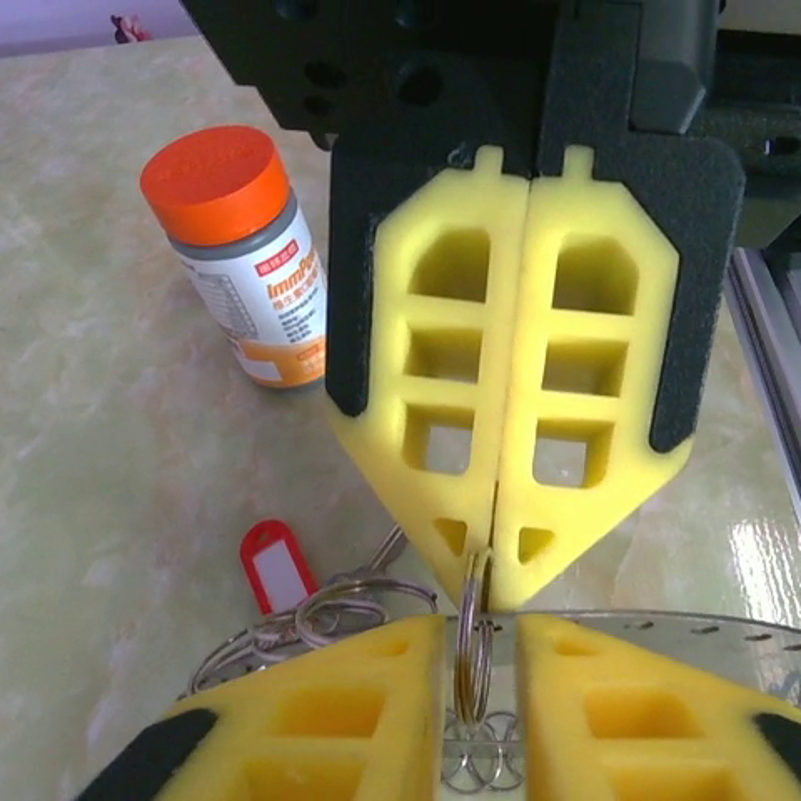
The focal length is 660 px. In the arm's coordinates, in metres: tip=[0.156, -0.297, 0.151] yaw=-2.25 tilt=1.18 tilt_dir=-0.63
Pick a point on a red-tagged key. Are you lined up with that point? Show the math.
Red-tagged key: pixel (272, 564)
Going straight down, the gripper lands at: (479, 604)
Offset right in the picture ≈ -0.099 m
Offset up in the picture ≈ 0.070 m
Picture right, in the arm's axes = (cos(yaw), sin(yaw)) = (cos(-2.25), sin(-2.25)) = (-0.628, -0.778)
Picture up, in the arm's axes = (-sin(yaw), cos(yaw)) = (0.778, -0.628)
Move = offset right · picture right + offset up · picture up = -0.099 · (-0.628, -0.778) + 0.070 · (0.778, -0.628) = (0.117, 0.033) m
Target = tip + move = (0.156, -0.297) + (0.117, 0.033) = (0.273, -0.264) m
Distance to move = √(0.117² + 0.033²) = 0.122 m
Lined up (within 0.02 m)? 0.122 ≥ 0.02, so no
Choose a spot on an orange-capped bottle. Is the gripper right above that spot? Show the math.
Orange-capped bottle: pixel (239, 251)
Going straight down, the gripper lands at: (479, 604)
Offset right in the picture ≈ -0.099 m
Offset up in the picture ≈ 0.158 m
Picture right, in the arm's axes = (cos(yaw), sin(yaw)) = (cos(-2.25), sin(-2.25)) = (-0.628, -0.778)
Picture up, in the arm's axes = (-sin(yaw), cos(yaw)) = (0.778, -0.628)
Move = offset right · picture right + offset up · picture up = -0.099 · (-0.628, -0.778) + 0.158 · (0.778, -0.628) = (0.185, -0.022) m
Target = tip + move = (0.156, -0.297) + (0.185, -0.022) = (0.341, -0.319) m
Distance to move = √(0.185² + (-0.022)²) = 0.186 m
Lined up (within 0.02 m)? 0.186 ≥ 0.02, so no
